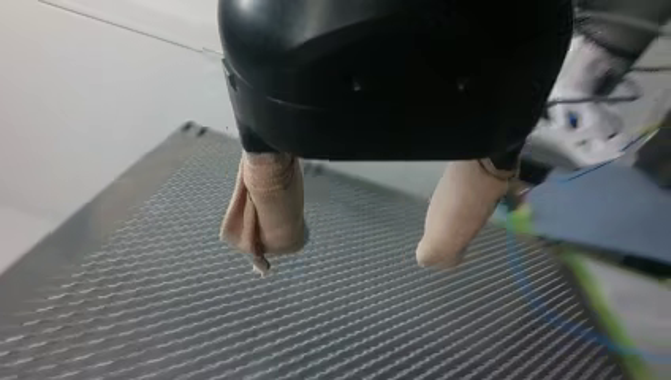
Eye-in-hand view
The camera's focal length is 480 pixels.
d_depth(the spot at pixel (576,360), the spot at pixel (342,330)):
0.10 m
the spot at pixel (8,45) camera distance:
1.38 m
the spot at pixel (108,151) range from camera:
1.51 m
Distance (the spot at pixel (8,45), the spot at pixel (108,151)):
0.39 m
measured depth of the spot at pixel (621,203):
1.22 m
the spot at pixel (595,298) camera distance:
0.86 m
